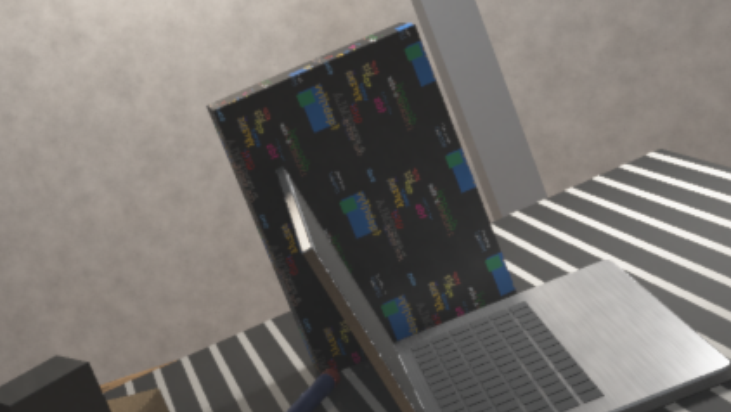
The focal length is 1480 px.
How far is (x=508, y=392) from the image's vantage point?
1.180 metres

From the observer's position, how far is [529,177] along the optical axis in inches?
99.93

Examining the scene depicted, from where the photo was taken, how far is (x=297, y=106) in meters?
1.358

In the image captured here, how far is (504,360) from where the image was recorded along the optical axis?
124.5 cm

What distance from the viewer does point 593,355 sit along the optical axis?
1191 mm

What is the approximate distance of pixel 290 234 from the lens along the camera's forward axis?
1.375m

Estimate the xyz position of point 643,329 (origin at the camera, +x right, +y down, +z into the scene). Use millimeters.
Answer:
(219, 98, 1205)

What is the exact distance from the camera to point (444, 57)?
8.112 ft

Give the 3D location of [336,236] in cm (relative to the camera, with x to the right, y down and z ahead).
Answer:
(-2.7, 2.8, 138.5)

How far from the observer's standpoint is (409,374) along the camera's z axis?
1.297m

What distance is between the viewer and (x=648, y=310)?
1.240 meters
